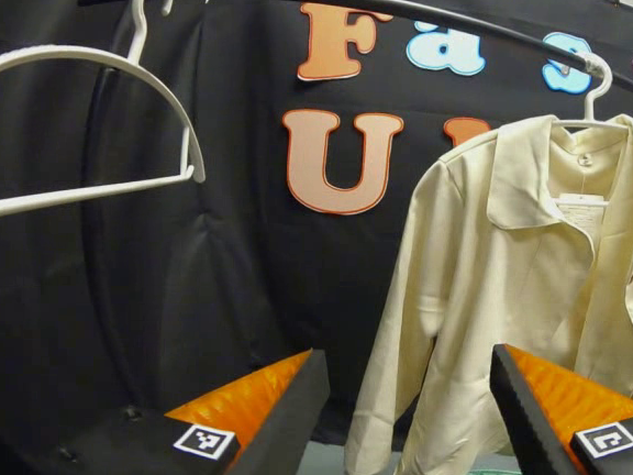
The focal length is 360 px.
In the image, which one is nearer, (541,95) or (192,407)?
(192,407)

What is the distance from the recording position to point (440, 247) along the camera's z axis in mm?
354

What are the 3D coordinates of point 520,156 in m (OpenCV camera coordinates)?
(0.198, -0.088, 0.292)

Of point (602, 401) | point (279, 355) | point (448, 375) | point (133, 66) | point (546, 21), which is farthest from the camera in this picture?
point (279, 355)

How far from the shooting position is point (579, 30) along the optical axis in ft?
2.397

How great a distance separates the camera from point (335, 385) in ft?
3.890

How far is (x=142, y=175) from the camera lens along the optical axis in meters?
0.762

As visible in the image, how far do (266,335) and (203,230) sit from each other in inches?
18.80

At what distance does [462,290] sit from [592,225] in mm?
162

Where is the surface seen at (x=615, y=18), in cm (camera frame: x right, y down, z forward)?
(106.0, -91.8, 68.4)

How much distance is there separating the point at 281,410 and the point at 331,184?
0.906 m

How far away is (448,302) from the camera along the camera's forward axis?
351mm

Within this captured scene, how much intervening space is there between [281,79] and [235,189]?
393 mm

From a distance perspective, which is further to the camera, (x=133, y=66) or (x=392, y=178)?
(x=392, y=178)

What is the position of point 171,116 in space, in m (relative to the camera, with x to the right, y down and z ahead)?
(-0.409, -0.344, 0.842)

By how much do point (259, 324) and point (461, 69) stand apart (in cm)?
113.0

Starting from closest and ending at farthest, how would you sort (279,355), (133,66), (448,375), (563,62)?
1. (133,66)
2. (563,62)
3. (448,375)
4. (279,355)

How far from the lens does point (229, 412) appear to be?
0.329 feet

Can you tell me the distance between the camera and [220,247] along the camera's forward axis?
3.431ft

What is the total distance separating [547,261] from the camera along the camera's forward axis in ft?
0.987

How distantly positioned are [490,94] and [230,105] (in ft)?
2.560

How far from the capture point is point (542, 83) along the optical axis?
0.793m

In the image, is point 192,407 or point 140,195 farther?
point 140,195
